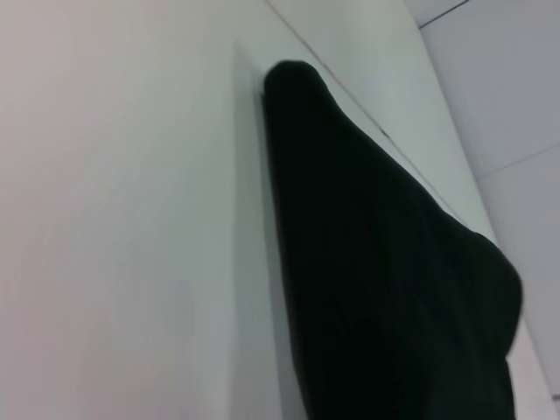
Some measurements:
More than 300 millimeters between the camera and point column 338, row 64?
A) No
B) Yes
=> B) Yes
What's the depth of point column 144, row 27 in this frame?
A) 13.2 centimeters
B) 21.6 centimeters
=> B) 21.6 centimeters
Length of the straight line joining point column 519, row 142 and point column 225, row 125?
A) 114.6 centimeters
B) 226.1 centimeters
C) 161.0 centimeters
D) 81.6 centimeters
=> D) 81.6 centimeters
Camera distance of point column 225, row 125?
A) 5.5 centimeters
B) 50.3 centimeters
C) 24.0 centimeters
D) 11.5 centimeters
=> C) 24.0 centimeters
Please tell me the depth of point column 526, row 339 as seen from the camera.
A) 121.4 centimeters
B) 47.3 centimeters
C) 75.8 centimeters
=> C) 75.8 centimeters
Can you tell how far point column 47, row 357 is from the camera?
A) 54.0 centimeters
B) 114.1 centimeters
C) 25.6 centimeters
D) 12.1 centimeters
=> D) 12.1 centimeters
